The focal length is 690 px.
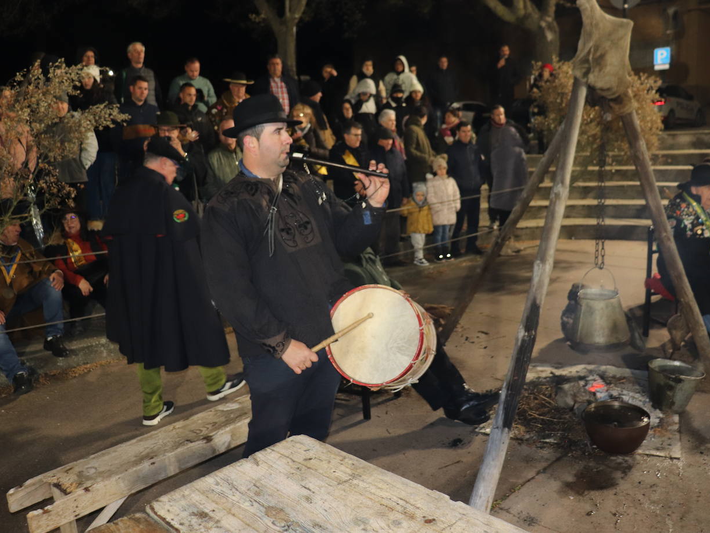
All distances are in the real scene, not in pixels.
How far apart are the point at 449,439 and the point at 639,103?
24.2 feet

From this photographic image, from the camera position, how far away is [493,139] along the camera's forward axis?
1132 cm

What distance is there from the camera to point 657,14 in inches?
886

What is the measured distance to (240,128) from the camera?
10.7 feet

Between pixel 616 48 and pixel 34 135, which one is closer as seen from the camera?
pixel 616 48

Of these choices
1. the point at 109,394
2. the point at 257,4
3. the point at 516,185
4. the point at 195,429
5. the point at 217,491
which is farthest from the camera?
the point at 257,4

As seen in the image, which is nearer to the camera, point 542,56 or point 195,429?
point 195,429

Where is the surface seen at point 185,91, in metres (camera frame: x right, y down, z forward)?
(-2.05, -2.12, 8.40)

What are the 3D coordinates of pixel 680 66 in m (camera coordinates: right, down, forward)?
(10.58, -6.51, 22.60)

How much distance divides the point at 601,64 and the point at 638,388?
246cm

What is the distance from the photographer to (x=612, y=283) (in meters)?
8.61

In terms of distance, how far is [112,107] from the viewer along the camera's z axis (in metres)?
6.44

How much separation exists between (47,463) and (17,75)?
3.11 meters

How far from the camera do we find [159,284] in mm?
4999

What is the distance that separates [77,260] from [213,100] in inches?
154

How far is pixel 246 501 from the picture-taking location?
7.92 ft

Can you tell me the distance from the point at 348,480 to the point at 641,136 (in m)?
3.94

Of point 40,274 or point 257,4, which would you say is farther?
point 257,4

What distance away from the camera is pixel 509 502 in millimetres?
4023

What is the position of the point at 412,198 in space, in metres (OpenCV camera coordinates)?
(0.87, -1.03, 10.53)

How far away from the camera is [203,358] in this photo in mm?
5101

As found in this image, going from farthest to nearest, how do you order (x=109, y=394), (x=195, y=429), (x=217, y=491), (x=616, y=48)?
(x=109, y=394)
(x=616, y=48)
(x=195, y=429)
(x=217, y=491)

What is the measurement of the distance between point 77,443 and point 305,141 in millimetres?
4911
